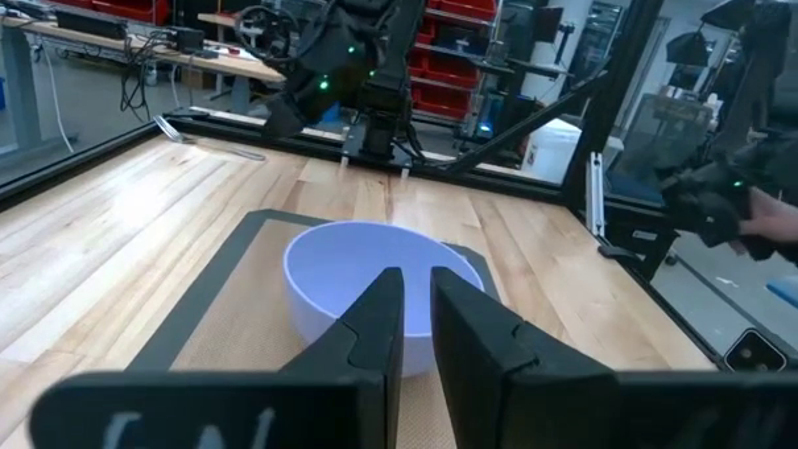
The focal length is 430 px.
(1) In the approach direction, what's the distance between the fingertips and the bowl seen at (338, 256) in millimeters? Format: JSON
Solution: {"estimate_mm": 238}
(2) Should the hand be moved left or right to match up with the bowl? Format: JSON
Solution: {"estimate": "left"}
